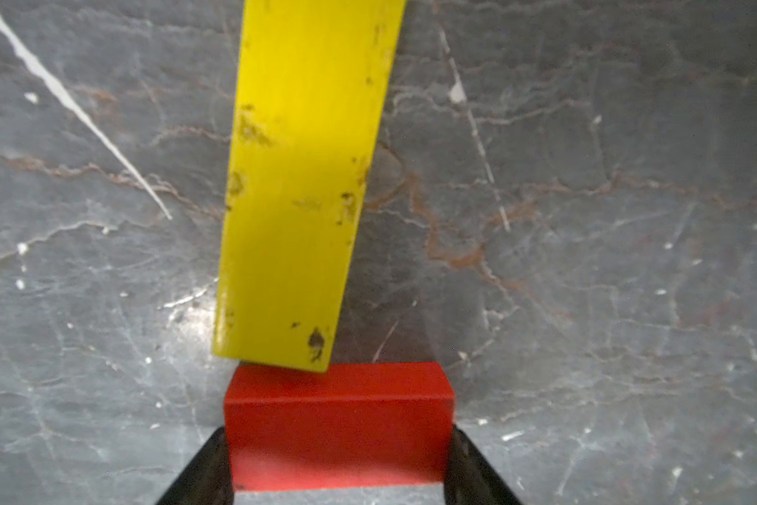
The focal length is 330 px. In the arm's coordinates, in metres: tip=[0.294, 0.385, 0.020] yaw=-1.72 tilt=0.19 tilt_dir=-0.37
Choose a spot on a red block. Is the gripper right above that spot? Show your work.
Red block: pixel (357, 425)
Spot straight below the gripper: (350, 443)
Offset right in the image ≈ 0.001 m
Offset up in the image ≈ 0.012 m
Image right, in the arm's axes = (cos(yaw), sin(yaw)) = (cos(-1.72), sin(-1.72)) = (-0.149, -0.989)
Image up, in the arm's axes = (-sin(yaw), cos(yaw)) = (0.989, -0.149)
Move = offset right × image right + offset up × image up = 0.001 × (-0.149, -0.989) + 0.012 × (0.989, -0.149) = (0.012, -0.003) m
Target = tip + move = (0.294, 0.385) + (0.012, -0.003) = (0.306, 0.382) m
Length of the move = √(0.012² + (-0.003)²) = 0.012 m
Lined up (within 0.02 m)? 0.012 < 0.02, so yes
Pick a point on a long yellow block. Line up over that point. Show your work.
Long yellow block: pixel (321, 16)
Spot straight below the gripper: (350, 443)
Offset right in the image ≈ -0.006 m
Offset up in the image ≈ 0.097 m
Image right, in the arm's axes = (cos(yaw), sin(yaw)) = (cos(-1.72), sin(-1.72)) = (-0.149, -0.989)
Image up, in the arm's axes = (-sin(yaw), cos(yaw)) = (0.989, -0.149)
Move = offset right × image right + offset up × image up = -0.006 × (-0.149, -0.989) + 0.097 × (0.989, -0.149) = (0.097, -0.009) m
Target = tip + move = (0.294, 0.385) + (0.097, -0.009) = (0.391, 0.376) m
Length of the move = √(0.097² + (-0.009)²) = 0.097 m
Lined up already (within 0.02 m)? 0.097 ≥ 0.02, so no
